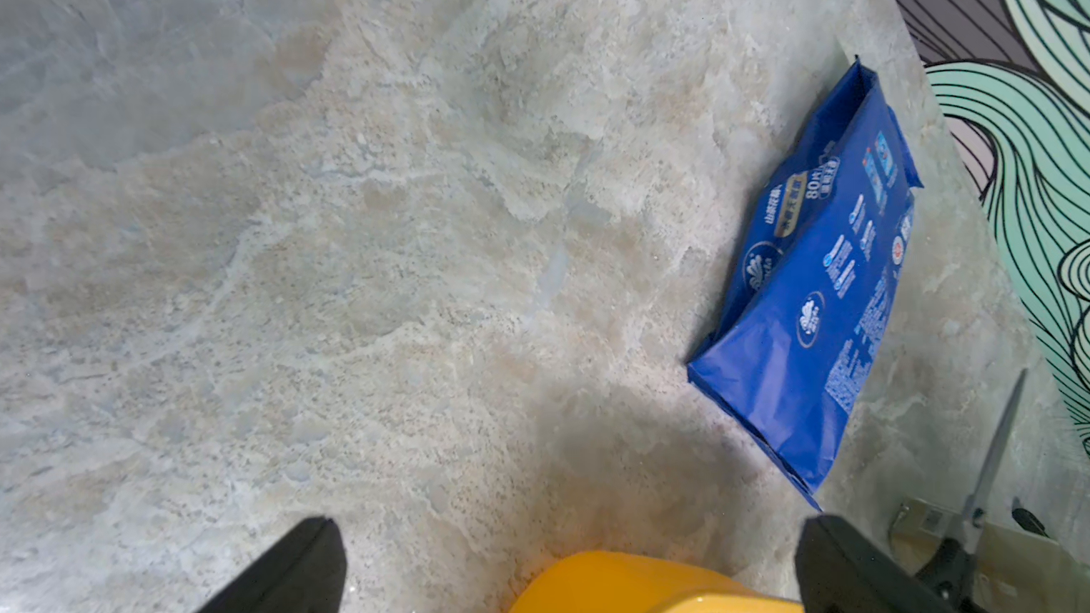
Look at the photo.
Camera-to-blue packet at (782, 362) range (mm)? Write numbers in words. two hundred forty-one millimetres
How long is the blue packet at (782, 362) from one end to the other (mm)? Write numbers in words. one hundred ninety-nine millimetres
